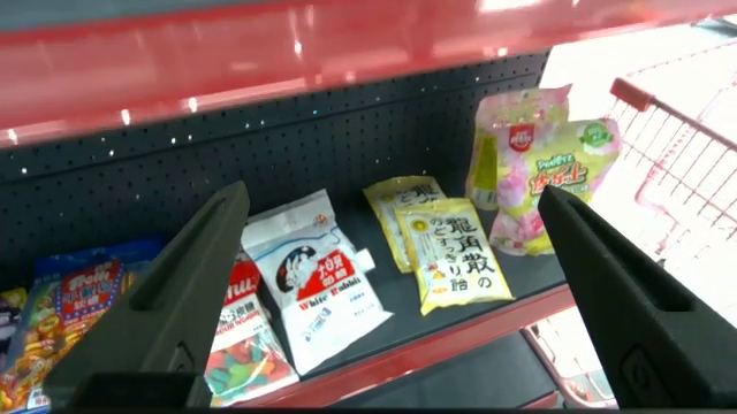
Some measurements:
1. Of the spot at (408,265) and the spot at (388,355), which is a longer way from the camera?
the spot at (408,265)
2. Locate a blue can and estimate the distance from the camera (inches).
I'd need a view that shows the blue can, and this one doesn't.
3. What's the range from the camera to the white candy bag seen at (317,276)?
20.1in
